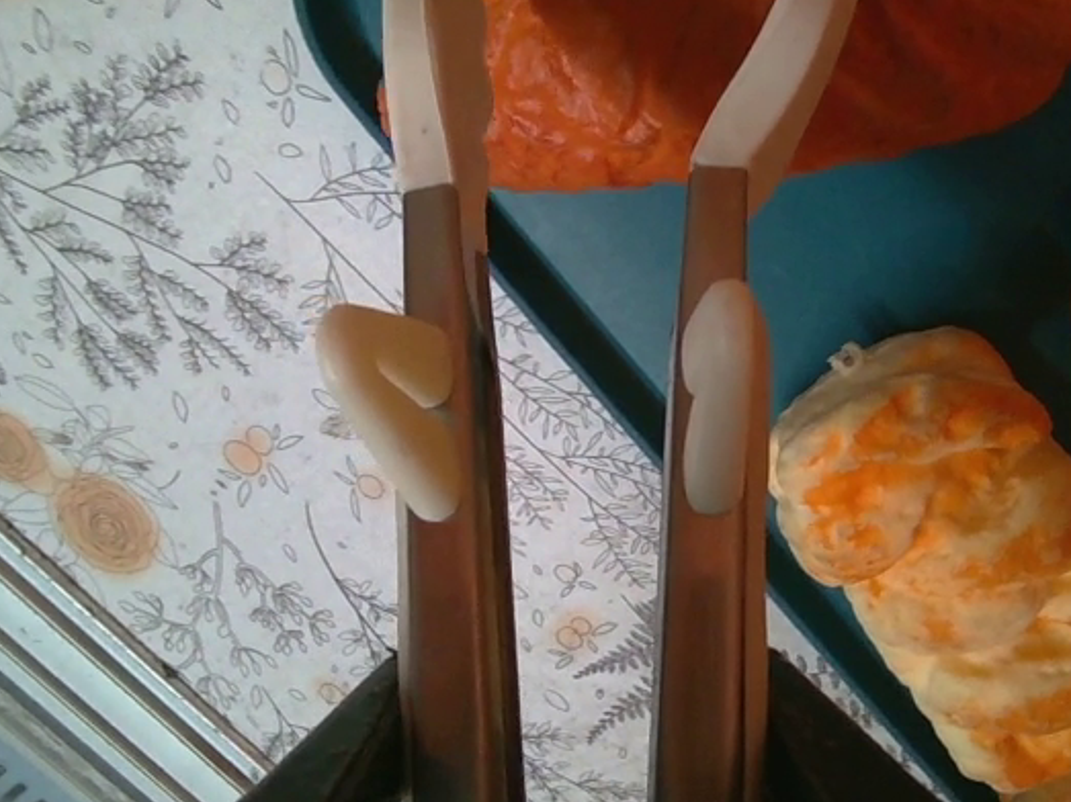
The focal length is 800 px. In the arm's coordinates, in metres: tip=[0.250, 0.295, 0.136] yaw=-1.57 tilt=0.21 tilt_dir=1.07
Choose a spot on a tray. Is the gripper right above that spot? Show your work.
Tray: pixel (967, 232)
Going straight down, the gripper lands at: (580, 689)
Offset right in the picture ~ 0.068 m
Offset up in the picture ~ 0.039 m
Picture right, in the arm's axes = (cos(yaw), sin(yaw)) = (cos(-1.57), sin(-1.57)) = (0.001, -1.000)
Picture up, in the arm's axes = (-sin(yaw), cos(yaw)) = (1.000, 0.001)
Move = offset right * picture right + offset up * picture up = 0.068 * (0.001, -1.000) + 0.039 * (1.000, 0.001) = (0.039, -0.068) m
Goal = tip + move = (0.250, 0.295) + (0.039, -0.068) = (0.289, 0.227) m
Distance to move = sqrt(0.039**2 + (-0.068)**2) = 0.078 m
Lined up (within 0.02 m)? 0.078 >= 0.02, so no
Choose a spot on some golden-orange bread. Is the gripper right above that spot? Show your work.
Golden-orange bread: pixel (926, 487)
Going straight down, the gripper lands at: (580, 689)
Offset right in the picture ~ 0.057 m
Offset up in the picture ~ -0.008 m (measured parallel to the ground, though from here the point appears above the landing spot)
Picture right, in the arm's axes = (cos(yaw), sin(yaw)) = (cos(-1.57), sin(-1.57)) = (0.001, -1.000)
Picture up, in the arm's axes = (-sin(yaw), cos(yaw)) = (1.000, 0.001)
Move = offset right * picture right + offset up * picture up = 0.057 * (0.001, -1.000) + (-0.008) * (1.000, 0.001) = (-0.008, -0.057) m
Goal = tip + move = (0.250, 0.295) + (-0.008, -0.057) = (0.242, 0.238) m
Distance to move = sqrt((-0.008)**2 + (-0.057)**2) = 0.058 m
Lined up (within 0.02 m)? 0.058 >= 0.02, so no
